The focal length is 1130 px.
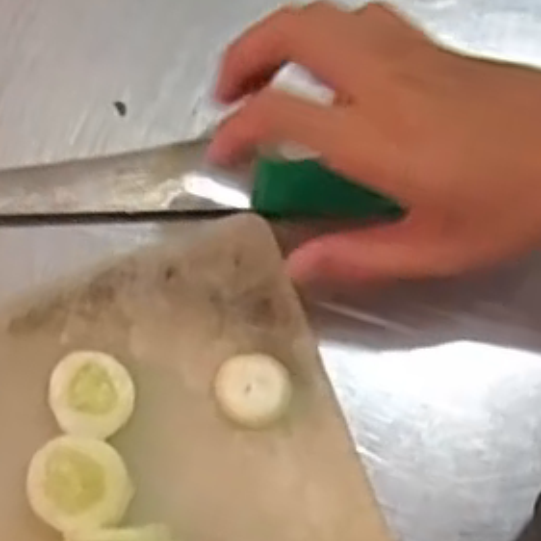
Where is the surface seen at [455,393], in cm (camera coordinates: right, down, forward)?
(8.4, 5.6, 52.7)

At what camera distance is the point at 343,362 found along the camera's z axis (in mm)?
522

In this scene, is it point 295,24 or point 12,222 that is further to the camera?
point 12,222

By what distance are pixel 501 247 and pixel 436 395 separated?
99 millimetres

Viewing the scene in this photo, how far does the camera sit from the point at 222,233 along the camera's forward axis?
52.8 cm

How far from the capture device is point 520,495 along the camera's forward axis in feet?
1.72

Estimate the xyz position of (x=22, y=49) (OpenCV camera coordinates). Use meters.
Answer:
(-0.123, -0.110, 0.554)

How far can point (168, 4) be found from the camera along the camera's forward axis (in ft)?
1.87

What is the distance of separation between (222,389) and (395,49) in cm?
16.5

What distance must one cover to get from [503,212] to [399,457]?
13.4 centimetres

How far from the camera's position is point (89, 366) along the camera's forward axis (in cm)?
49.9

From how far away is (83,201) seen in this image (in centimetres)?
52.8

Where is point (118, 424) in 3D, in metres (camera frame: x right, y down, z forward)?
(-0.066, 0.067, 0.489)

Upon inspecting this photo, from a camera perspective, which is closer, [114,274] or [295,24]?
[295,24]

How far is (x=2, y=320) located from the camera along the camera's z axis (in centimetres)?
51.0

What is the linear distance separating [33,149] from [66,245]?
0.167ft

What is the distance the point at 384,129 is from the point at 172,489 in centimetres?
18.0

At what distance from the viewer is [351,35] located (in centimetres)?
46.4

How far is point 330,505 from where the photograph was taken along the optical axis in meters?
0.50
